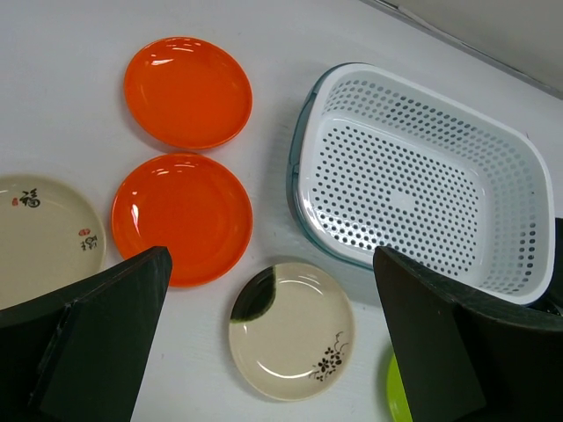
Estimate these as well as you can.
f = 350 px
Is the orange plate at (180,202) sitting left or right of the white perforated bin at (399,167) in the photo?
Left.

i'm wondering: would 400 millimetres forward leave the fingertips short of the orange plate at (180,202)?
No.

